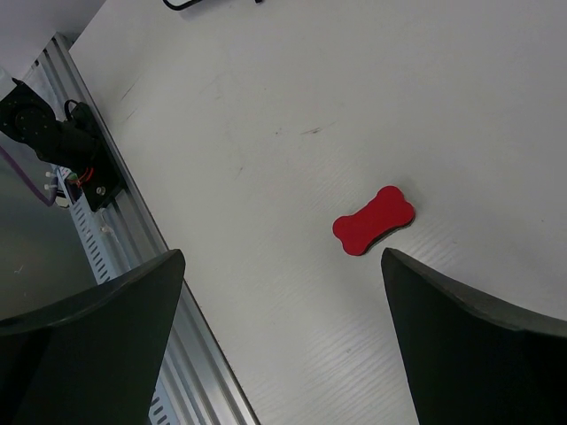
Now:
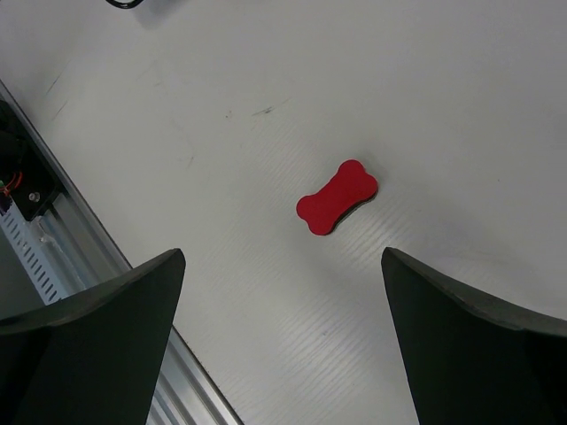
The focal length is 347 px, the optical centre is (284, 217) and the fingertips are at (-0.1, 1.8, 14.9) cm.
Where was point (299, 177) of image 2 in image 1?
[339, 198]
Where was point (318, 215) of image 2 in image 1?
[353, 236]
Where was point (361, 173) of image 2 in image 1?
[399, 199]
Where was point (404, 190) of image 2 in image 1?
[441, 220]
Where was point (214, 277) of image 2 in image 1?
[249, 284]
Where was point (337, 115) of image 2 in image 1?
[381, 140]
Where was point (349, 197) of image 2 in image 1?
[385, 222]
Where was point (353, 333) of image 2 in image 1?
[377, 354]
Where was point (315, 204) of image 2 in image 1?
[351, 224]
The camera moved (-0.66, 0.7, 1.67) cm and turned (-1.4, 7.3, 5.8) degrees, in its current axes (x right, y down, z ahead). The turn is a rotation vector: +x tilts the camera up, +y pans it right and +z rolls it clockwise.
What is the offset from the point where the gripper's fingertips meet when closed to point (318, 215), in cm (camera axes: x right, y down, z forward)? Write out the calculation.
In image 1: (353, 236)
Lens distortion: small
With the camera's turn undone = (353, 236) rotated by (1.4, -7.3, -5.8) degrees = (309, 223)
Shift in x = 309 - 318 = -9 px, too small to triangulate
Depth ~ 31.8 cm
Right of the camera = (x - centre x) * depth / focal length = (318 - 284) * 31.8 / 347 = 3.1 cm
Down from the camera = (y - centre y) * depth / focal length = (215 - 217) * 31.8 / 347 = -0.2 cm
Offset = (right, down, depth) - fingertips = (3.1, -0.2, 31.8) - (-0.1, 1.8, 14.9) = (3.2, -2.0, 16.9) cm
Would the fingertips close on that exact spot? no
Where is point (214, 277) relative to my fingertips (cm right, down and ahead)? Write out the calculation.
In image 1: (249, 284)
Lens distortion: small
With the camera's turn undone = (249, 284) rotated by (1.4, -7.3, -5.8) degrees = (211, 282)
Shift in y = 282 - 277 = 5 px, too small to triangulate
Depth ~ 36.1 cm
Right of the camera = (x - centre x) * depth / focal length = (214 - 284) * 36.1 / 347 = -7.3 cm
Down from the camera = (y - centre y) * depth / focal length = (277 - 217) * 36.1 / 347 = 6.2 cm
Offset = (right, down, depth) - fingertips = (-7.3, 6.2, 36.1) - (-0.1, 1.8, 14.9) = (-7.2, 4.4, 21.2) cm
Would the fingertips close on that exact spot? no
